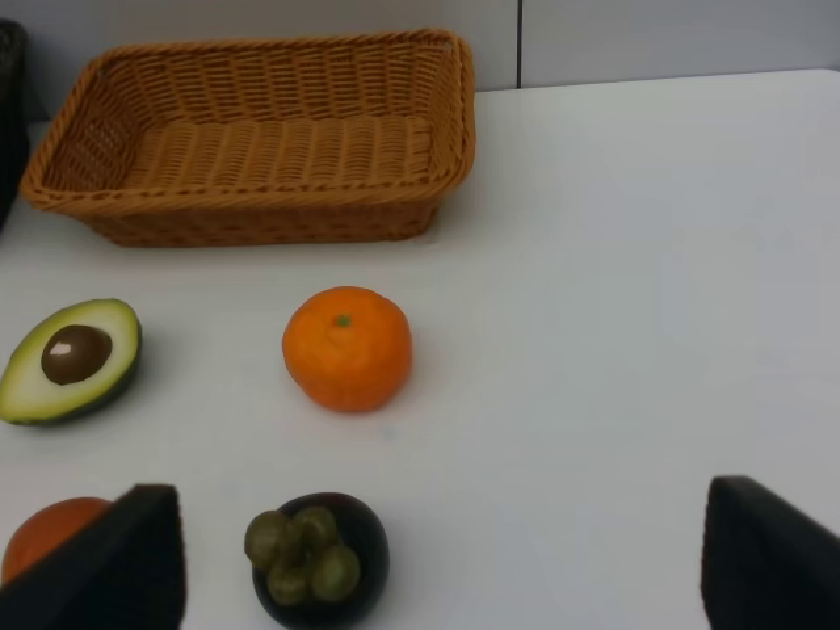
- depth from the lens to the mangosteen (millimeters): 345
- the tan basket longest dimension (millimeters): 311
